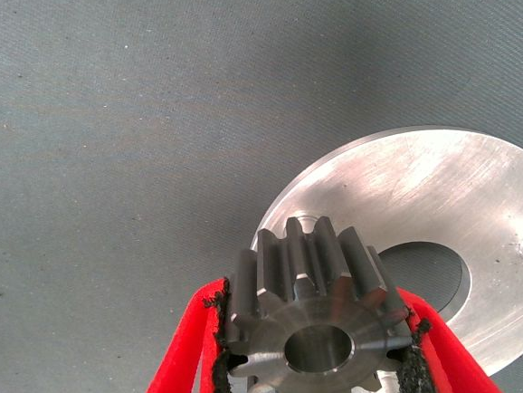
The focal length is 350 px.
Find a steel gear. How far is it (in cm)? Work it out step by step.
Location: (318, 312)
Opposite edges: (229, 313), (407, 313)
Size in the image = 407 - 229 = 178 px
True size ≈ 3.8 cm
Distance = focal length · true size / size in the image = 350 · 3.8 / 178 = 7.5 cm
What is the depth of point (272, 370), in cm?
7.7
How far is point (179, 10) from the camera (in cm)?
10.5
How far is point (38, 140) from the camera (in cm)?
12.1
